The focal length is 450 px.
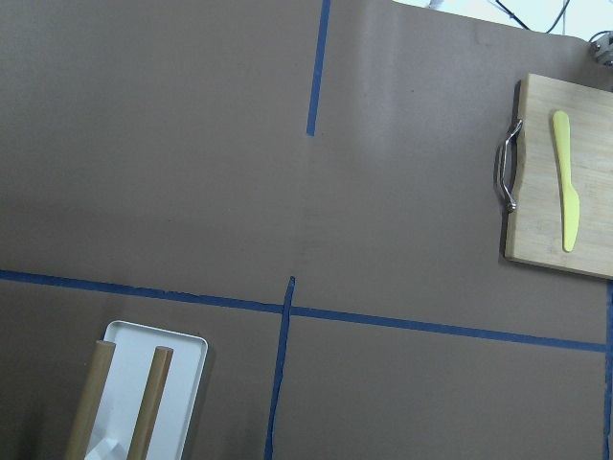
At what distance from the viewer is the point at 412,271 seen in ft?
1.717

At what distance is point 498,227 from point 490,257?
39 millimetres

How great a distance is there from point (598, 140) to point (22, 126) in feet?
2.252

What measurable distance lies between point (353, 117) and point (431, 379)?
1.053ft

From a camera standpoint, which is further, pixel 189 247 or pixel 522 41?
pixel 522 41

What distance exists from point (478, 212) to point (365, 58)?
0.770 ft

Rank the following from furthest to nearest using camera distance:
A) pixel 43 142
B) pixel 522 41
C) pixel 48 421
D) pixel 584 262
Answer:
pixel 522 41
pixel 584 262
pixel 43 142
pixel 48 421

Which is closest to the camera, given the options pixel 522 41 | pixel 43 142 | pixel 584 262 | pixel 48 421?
pixel 48 421

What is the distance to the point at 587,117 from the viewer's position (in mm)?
565

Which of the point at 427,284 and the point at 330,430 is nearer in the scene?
the point at 330,430

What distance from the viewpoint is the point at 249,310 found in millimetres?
493

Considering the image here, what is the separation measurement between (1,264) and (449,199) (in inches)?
19.91

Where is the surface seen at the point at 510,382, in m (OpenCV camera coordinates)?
(0.237, 0.176, 0.520)

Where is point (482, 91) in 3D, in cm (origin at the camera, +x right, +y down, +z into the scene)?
(22.3, -18.0, 56.7)

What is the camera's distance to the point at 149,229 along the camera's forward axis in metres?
0.491

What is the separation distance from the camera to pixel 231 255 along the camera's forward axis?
49.9 cm

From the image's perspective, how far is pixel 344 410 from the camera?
49.2cm

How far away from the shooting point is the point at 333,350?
0.499 metres

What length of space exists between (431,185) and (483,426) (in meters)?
0.286

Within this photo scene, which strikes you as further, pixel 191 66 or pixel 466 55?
pixel 466 55

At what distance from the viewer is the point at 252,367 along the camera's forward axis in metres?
0.485

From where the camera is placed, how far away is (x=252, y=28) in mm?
538

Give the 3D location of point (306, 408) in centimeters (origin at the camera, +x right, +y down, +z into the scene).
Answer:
(0.0, 19.2, 48.7)
